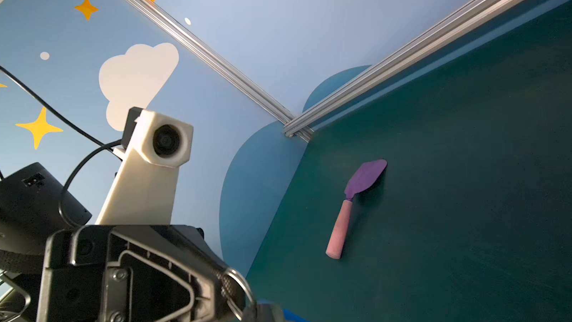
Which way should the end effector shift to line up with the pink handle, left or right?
right
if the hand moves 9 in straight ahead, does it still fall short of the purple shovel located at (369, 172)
Yes.
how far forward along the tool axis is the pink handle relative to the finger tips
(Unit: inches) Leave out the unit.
10.5
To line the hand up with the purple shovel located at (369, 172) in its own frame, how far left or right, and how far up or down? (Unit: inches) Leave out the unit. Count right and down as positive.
[+8.9, +4.3]
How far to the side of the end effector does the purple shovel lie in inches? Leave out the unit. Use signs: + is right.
+8.9
